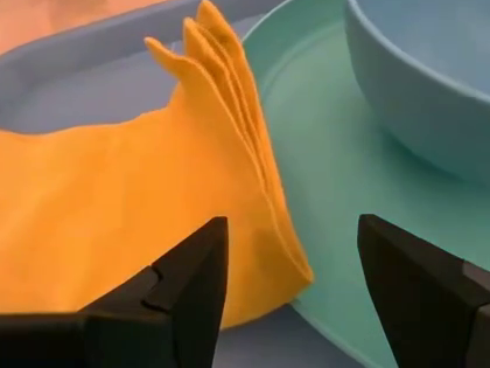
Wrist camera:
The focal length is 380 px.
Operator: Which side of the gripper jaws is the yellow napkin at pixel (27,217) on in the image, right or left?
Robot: left
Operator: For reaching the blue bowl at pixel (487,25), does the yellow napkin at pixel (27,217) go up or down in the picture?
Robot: up
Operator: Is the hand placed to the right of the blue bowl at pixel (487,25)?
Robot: no
